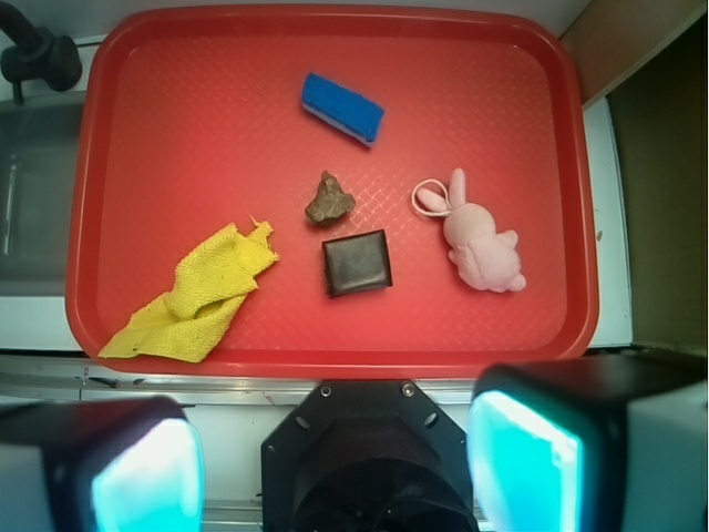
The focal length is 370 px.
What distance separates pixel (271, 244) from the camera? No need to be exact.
29 cm, roughly.
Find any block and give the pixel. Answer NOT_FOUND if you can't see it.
(357, 263)
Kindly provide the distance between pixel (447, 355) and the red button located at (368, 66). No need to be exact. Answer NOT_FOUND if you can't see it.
NOT_FOUND
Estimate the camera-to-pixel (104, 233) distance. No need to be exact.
Approximately 29 cm.
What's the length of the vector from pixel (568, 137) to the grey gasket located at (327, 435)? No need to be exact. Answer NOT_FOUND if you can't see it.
NOT_FOUND
